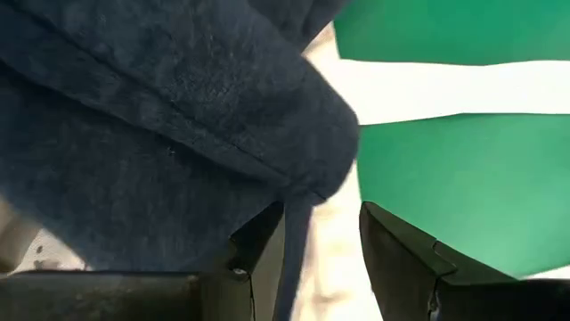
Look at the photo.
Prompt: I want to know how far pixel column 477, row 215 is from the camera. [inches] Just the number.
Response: 6.5

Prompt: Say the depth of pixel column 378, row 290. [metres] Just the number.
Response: 0.084

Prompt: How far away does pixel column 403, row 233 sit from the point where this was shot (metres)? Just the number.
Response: 0.076

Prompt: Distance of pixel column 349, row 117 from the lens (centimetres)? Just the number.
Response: 13.5

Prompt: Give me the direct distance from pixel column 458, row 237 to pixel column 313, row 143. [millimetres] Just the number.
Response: 103

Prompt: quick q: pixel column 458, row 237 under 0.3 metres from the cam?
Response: yes

